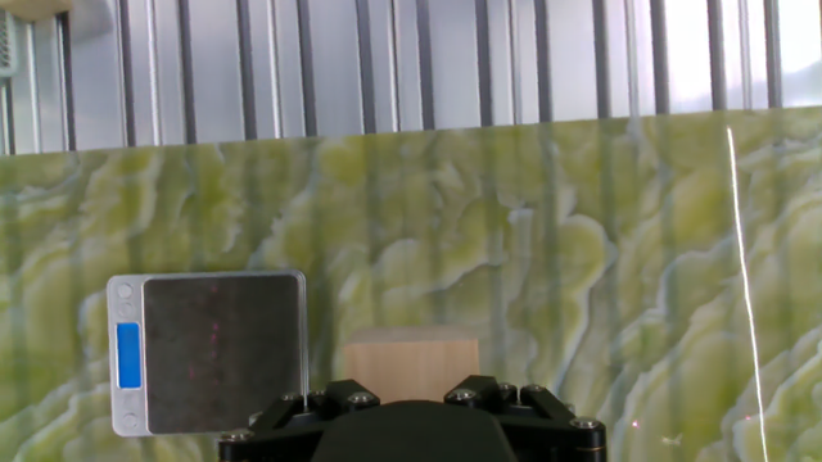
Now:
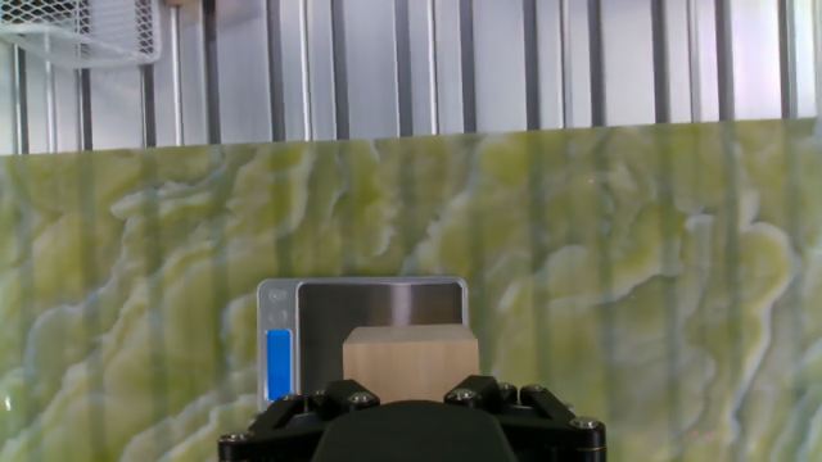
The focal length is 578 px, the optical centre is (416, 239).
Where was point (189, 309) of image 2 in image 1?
[48, 305]
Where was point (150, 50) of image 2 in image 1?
[6, 65]
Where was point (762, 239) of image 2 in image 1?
[579, 230]
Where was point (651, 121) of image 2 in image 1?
[477, 123]
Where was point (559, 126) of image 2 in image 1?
[393, 129]
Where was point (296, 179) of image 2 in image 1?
[145, 181]
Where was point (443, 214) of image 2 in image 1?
[286, 213]
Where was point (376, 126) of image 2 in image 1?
[222, 129]
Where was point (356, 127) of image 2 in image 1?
[202, 132]
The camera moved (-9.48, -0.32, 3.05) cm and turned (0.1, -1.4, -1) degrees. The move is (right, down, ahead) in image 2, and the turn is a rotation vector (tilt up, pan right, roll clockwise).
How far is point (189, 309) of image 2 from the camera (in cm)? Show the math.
Same point in image 1: (48, 305)
Lens distortion: small
Without the rotation = (48, 305) rotated by (-0.1, 1.4, 1) degrees = (66, 299)
Parallax in x = 66 - 189 = -123 px
Pixels from centre = 66 - 416 = -350 px
Depth = (focal length * move right - pixels from centre * move ahead) / parallax = (578 * (-9.48) - (-350) * 3.05) / (-123) = (-5479.44 - (-1067.5)) / (-123) = -4411.94 / (-123) = 35.9 cm
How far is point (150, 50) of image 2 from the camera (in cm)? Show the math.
Same point in image 1: (6, 65)
Lens distortion: small
Without the rotation = (6, 65) rotated by (-0.1, 1.4, 1) degrees = (30, 62)
Parallax in x = 30 - 150 = -120 px
Pixels from centre = 30 - 416 = -386 px
Depth = (focal length * move right - pixels from centre * move ahead) / parallax = (578 * (-9.48) - (-386) * 3.05) / (-120) = (-5479.44 - (-1177.3)) / (-120) = -4302.14 / (-120) = 35.9 cm
